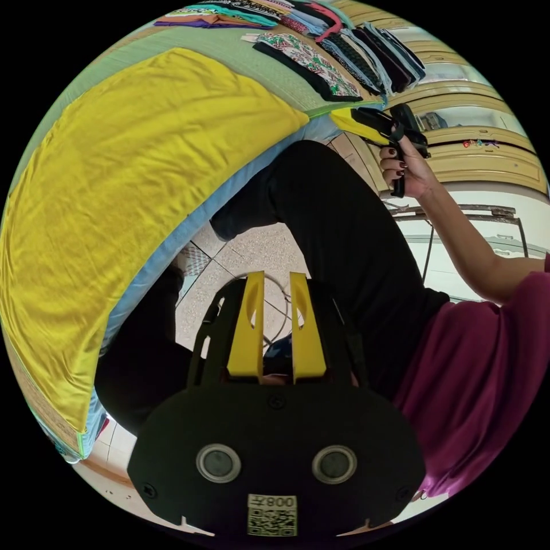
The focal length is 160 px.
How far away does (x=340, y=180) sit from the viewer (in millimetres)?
298

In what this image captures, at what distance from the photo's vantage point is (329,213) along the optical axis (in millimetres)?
313

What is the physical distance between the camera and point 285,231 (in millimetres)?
1137

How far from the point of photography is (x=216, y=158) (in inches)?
7.84

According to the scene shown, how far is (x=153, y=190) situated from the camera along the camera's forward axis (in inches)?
6.56

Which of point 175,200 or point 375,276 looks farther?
point 375,276

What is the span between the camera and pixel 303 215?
34.8cm

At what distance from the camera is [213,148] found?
19.2 cm

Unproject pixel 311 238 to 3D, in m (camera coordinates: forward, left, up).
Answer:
(0.353, -0.079, 0.097)

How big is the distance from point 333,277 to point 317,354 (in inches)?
11.25

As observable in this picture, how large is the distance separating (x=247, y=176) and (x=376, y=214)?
29.7cm

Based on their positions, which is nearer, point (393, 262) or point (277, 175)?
point (393, 262)

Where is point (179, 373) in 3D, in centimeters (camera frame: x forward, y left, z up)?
(24.4, 18.4, -17.6)

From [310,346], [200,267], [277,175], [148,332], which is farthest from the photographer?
[200,267]

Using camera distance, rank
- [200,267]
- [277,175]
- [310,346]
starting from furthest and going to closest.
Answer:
[200,267] > [277,175] > [310,346]

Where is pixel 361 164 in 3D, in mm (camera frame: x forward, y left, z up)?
(1566, -1073, 1467)

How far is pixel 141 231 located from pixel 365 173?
238.6 centimetres

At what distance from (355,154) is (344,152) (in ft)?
0.837

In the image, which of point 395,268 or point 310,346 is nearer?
point 310,346

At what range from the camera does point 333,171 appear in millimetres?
301

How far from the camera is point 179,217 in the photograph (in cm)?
19.7

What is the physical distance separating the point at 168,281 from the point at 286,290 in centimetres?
81.3

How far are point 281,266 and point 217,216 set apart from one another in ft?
1.943
